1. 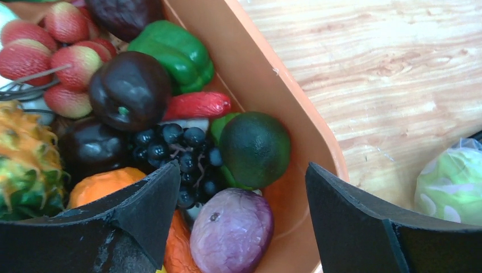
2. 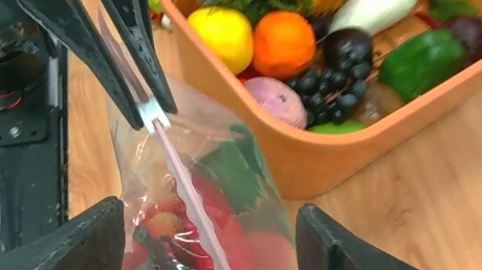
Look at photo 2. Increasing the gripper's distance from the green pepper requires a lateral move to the left.
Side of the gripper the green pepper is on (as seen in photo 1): left
